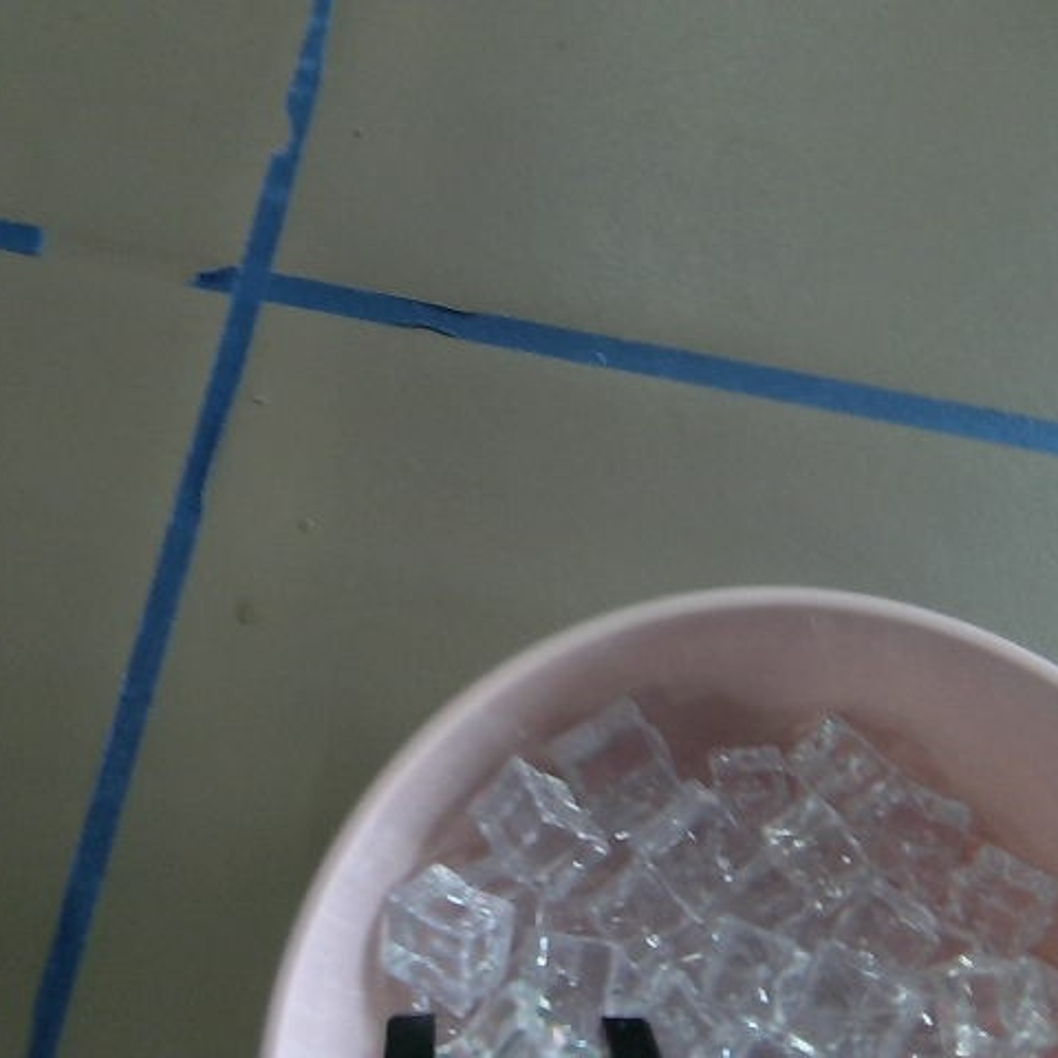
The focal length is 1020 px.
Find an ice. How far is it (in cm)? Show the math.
Position in the image: (446, 931)
Opposite edges: (389, 905), (504, 971)
Size in the image = √((504 − 389)² + (971 − 905)²) = 133 px
True size ≈ 3.1 cm
Distance = focal length × true size ÷ size in the image = 1020 × 3.1 ÷ 133 = 23.8 cm
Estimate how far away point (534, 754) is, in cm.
25.4
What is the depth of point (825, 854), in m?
0.245
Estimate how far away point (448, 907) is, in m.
0.245
